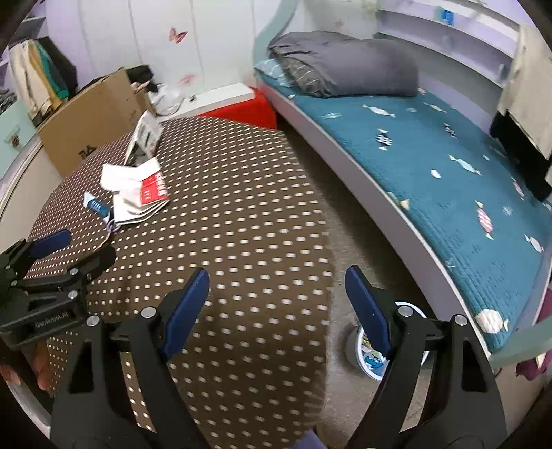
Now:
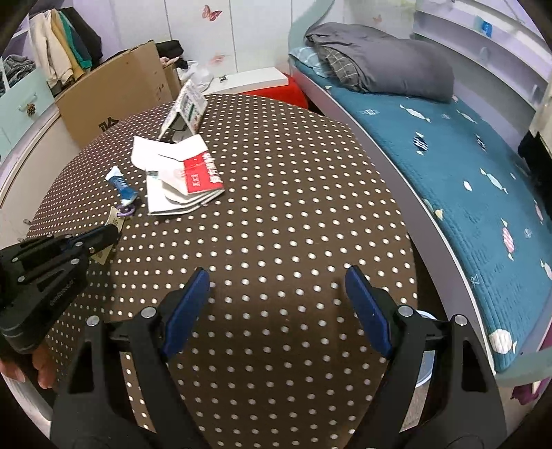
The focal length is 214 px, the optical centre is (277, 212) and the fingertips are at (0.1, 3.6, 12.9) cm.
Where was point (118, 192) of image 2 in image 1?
[95, 211]
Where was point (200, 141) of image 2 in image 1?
[156, 163]
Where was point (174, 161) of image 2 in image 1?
[134, 181]
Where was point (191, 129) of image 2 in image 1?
[148, 153]
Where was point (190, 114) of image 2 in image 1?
[147, 141]
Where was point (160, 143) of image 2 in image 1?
[125, 167]
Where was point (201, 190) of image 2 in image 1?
[151, 202]
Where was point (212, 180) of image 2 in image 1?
[160, 193]
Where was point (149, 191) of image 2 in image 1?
[114, 207]
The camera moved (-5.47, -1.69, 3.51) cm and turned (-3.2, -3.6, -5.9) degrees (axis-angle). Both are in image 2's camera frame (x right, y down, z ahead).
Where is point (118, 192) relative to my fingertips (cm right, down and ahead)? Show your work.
Match in image 1: (95, 211)
Lens distortion: too large to triangulate
Depth by eye ~ 19.7 cm
Right of the camera ~ -18.5 cm
Down from the camera ~ -2.3 cm
Offset = (right, down, depth) - fingertips = (-18.5, -2.3, 19.7) - (0.1, 3.6, 12.9) = (-18.6, -5.9, 6.8) cm
Is that point where the fingertips would close? no
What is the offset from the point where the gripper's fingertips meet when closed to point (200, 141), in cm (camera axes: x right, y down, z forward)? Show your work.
Match in image 1: (156, 163)
Lens distortion: too large to triangulate
Depth by eye ~ 22.1 cm
Right of the camera ~ -8.7 cm
Down from the camera ~ -8.1 cm
Offset = (right, down, depth) - fingertips = (-8.7, -8.1, 22.1) - (0.1, 3.6, 12.9) = (-8.8, -11.7, 9.2) cm
Is that point where the fingertips would close? no
